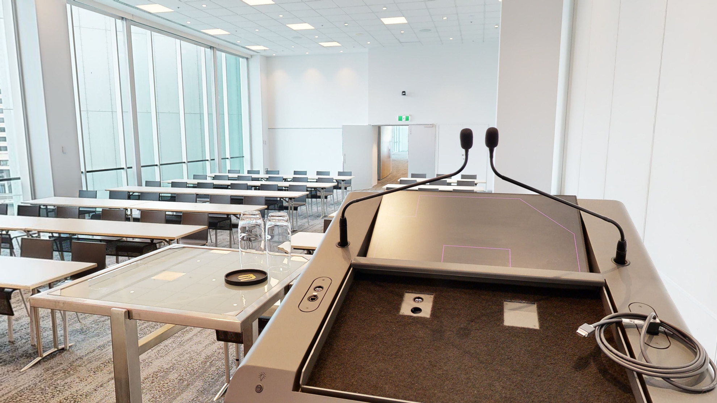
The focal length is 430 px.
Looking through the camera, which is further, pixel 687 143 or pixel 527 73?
pixel 527 73

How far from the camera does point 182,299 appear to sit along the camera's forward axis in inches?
65.2

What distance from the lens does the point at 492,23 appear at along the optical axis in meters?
9.59

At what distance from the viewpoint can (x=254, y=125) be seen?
13.7 metres

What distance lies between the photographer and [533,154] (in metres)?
5.49

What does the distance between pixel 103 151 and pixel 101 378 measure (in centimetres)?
703

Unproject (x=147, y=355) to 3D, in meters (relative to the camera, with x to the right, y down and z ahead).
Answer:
(-1.53, 1.11, 3.08)

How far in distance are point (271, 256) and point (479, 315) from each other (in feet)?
4.75

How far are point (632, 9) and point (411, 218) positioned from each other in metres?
2.95

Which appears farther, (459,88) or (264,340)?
(459,88)

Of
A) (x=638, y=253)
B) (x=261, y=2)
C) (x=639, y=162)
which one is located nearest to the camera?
(x=638, y=253)

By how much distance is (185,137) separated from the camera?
35.7 ft

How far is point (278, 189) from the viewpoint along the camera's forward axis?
9.17m

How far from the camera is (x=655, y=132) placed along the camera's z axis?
240 centimetres

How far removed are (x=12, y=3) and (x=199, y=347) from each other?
269 inches

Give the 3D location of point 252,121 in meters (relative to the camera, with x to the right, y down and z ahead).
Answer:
(-3.38, -2.58, 13.66)

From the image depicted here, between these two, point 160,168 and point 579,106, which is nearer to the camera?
point 579,106

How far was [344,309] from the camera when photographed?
2.85 ft

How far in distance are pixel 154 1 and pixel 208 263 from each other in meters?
7.93

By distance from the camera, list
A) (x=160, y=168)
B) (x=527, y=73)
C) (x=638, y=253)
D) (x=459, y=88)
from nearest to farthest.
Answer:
(x=638, y=253), (x=527, y=73), (x=160, y=168), (x=459, y=88)

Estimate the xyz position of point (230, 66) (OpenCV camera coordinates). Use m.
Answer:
(-3.89, -4.11, 12.99)

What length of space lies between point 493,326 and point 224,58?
13328 millimetres

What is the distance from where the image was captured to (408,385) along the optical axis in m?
0.69
